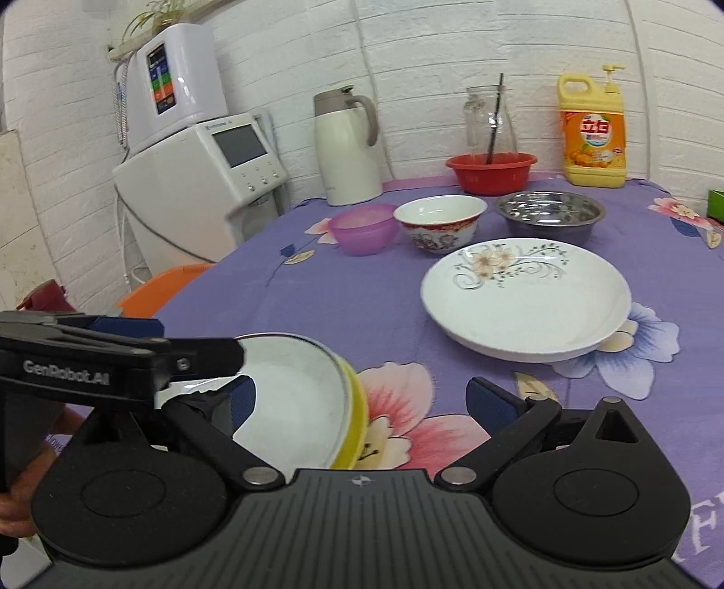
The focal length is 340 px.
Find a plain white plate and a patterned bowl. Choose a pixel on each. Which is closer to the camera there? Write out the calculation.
Plain white plate: pixel (297, 426), depth ≈ 20.1 cm
Patterned bowl: pixel (426, 228), depth ≈ 35.8 cm
Compare the depths: 20.1 < 35.8
Closer to the camera: plain white plate
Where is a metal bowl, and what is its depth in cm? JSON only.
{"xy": [551, 215], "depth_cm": 38.2}
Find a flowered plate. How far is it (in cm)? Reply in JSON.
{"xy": [521, 299], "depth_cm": 27.8}
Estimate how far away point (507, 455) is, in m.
0.062
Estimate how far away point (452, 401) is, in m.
0.206
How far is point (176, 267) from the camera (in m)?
0.817
